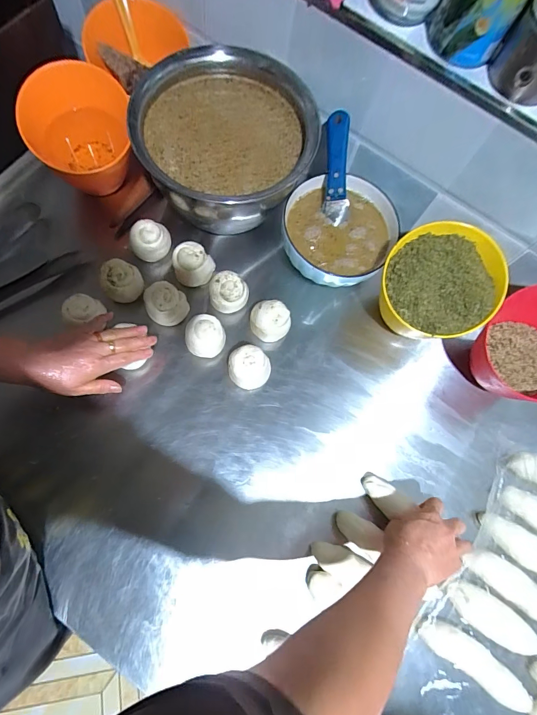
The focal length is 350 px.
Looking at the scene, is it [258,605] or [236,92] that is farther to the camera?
[236,92]

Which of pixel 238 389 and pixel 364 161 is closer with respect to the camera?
pixel 238 389

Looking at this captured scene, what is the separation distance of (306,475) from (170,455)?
20.3cm

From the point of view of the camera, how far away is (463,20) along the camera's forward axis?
18.09 inches

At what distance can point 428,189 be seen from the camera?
0.592 m

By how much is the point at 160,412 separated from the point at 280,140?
1.453ft

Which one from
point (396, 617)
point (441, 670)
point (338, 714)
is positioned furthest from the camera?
point (441, 670)

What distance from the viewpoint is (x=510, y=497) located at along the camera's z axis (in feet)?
1.710

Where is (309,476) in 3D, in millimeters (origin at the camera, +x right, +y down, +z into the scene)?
(58, 181, 514)

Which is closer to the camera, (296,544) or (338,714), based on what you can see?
(338,714)

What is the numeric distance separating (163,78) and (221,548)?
0.692 m

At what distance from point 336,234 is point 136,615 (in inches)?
24.36

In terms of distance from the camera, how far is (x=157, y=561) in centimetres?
44.5

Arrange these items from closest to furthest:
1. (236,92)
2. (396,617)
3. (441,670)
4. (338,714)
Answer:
(338,714) < (396,617) < (441,670) < (236,92)

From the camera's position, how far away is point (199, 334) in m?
0.510

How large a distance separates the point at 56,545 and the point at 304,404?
0.405m

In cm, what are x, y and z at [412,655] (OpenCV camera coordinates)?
(18.8, 39.6, 44.3)

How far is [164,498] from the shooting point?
1.565 ft

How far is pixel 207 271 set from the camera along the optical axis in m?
0.563

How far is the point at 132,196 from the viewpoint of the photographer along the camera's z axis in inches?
24.98

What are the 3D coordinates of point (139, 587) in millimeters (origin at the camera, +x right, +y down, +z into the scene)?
(-175, 311, 433)

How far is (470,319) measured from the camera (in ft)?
1.709

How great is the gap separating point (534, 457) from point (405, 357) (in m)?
0.232
